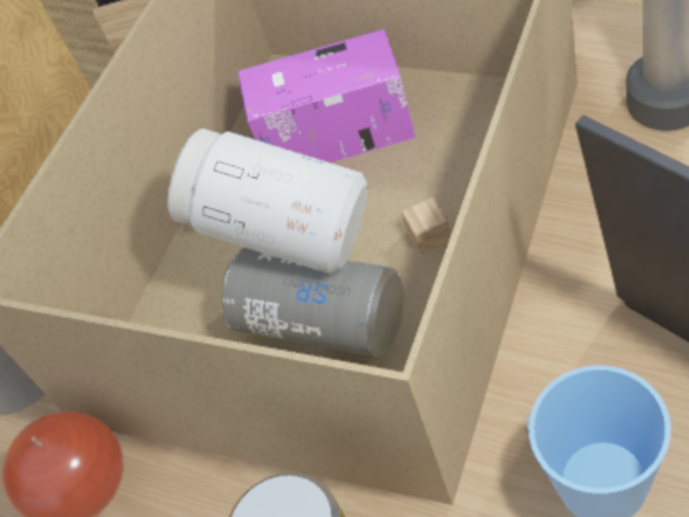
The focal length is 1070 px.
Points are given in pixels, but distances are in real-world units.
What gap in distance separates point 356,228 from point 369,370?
0.19m

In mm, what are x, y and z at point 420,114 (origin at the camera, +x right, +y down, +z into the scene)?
(67, -127, 935)

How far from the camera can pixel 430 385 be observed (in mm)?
627

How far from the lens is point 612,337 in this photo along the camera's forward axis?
2.507 ft

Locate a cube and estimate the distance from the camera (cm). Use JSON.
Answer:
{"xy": [427, 225], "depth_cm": 82.4}

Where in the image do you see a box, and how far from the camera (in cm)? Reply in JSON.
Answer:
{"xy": [329, 99], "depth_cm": 86.7}

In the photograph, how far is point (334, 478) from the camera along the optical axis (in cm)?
74.8

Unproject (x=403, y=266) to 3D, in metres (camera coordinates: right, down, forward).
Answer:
(0.047, 0.007, 0.841)

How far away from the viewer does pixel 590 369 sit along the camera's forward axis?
663 mm

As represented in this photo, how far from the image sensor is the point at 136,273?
87.0cm

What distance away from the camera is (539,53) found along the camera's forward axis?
0.77 m

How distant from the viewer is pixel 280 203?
724 mm

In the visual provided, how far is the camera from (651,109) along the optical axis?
847mm

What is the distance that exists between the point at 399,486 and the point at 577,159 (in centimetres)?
31.9
